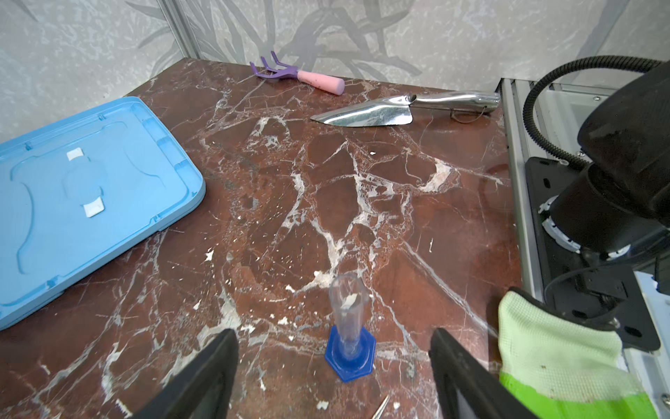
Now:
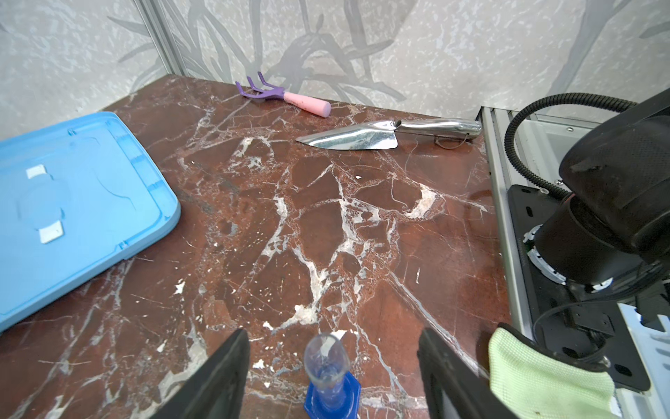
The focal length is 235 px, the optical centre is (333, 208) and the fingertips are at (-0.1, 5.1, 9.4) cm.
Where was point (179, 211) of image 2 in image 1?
[204, 187]
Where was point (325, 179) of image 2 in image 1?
[339, 156]
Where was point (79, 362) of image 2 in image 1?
[128, 316]
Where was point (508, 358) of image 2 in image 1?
[517, 318]
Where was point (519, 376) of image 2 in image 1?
[527, 335]
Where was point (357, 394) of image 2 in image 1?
[373, 348]
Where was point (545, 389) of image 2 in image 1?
[552, 346]
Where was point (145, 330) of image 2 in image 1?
[182, 291]
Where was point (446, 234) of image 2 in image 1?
[460, 206]
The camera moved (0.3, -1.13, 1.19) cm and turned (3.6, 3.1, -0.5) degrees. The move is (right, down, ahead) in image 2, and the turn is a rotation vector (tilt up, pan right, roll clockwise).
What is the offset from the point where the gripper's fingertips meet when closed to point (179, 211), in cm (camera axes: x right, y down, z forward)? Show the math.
Match in image 1: (204, 187)
Lens distortion: small, but non-square pixels can throw off triangulation
Depth ~ 28.3 cm
Right of the camera = (x - centre x) * depth / focal length = (179 - 333) * 28.3 / 235 = -18.5 cm
Down from the camera = (y - centre y) * depth / focal length = (211 - 208) * 28.3 / 235 = 0.4 cm
Offset = (right, down, depth) - fingertips = (-18.5, 0.4, 28.3) - (-0.1, 5.1, 9.4) = (-18.4, -4.7, 18.9) cm
Is that point where the fingertips would close? no
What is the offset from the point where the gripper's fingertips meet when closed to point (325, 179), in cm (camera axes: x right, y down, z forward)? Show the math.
Match in image 1: (339, 156)
Lens distortion: small
Without the rotation = (339, 156) rotated by (-3.6, -3.1, 0.5) degrees = (327, 171)
Parallax in y = 171 - 179 = -8 px, too small to triangulate
Depth ~ 33.3 cm
Right of the camera ~ -1.3 cm
Down from the camera ~ -3.8 cm
Offset = (right, down, depth) - fingertips = (-1.3, -3.8, 33.3) - (-0.1, 5.1, 9.4) = (-1.2, -8.9, 23.9) cm
Is that point where the fingertips would close? no
